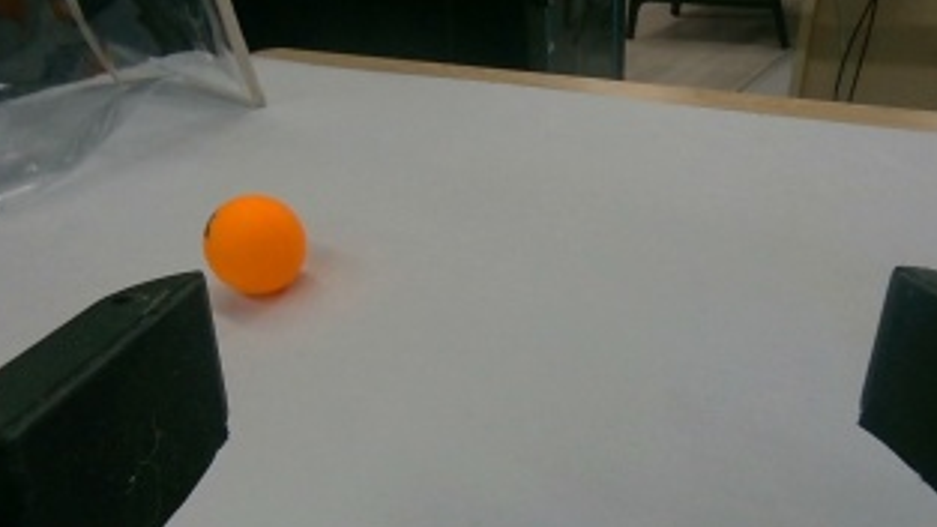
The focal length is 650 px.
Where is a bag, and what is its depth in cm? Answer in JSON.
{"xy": [43, 82], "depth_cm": 37.8}
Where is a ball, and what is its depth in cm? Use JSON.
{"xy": [255, 244], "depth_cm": 25.3}
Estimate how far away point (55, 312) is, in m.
0.275
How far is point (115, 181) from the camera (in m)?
0.397
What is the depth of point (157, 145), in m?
0.448
